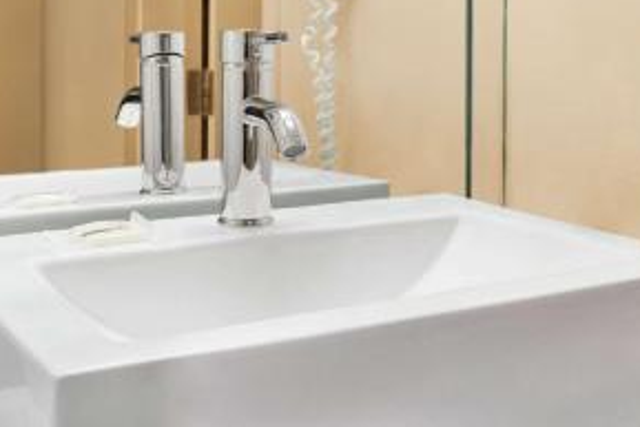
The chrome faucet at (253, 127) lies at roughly 1.40 m from the camera.
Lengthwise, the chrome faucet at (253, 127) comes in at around 0.17 m.
